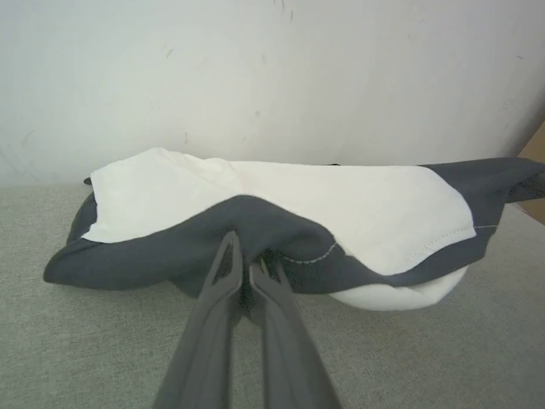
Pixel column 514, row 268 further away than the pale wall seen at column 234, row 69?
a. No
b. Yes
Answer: a
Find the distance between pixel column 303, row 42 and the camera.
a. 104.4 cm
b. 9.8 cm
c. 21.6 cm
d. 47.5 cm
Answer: d
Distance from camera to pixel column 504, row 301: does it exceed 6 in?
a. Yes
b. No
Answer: a
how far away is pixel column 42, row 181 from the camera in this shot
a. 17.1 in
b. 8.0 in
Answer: a
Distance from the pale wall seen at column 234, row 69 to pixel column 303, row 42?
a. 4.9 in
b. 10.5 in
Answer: a
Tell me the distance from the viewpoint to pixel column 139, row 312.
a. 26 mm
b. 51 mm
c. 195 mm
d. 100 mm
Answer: c
